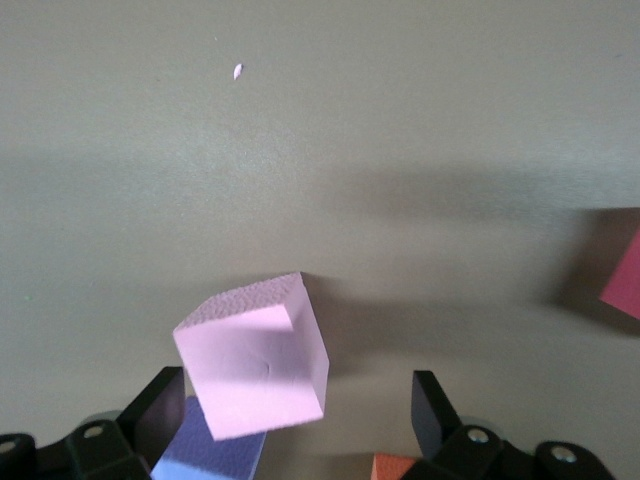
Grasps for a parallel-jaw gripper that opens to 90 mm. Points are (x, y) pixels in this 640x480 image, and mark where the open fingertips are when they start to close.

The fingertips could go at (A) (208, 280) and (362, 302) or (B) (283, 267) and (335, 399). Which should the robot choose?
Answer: B

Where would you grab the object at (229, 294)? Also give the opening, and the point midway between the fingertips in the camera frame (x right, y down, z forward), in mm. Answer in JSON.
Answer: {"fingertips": [[184, 303], [335, 337]], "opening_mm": 87, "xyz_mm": [-36, 42, 216]}

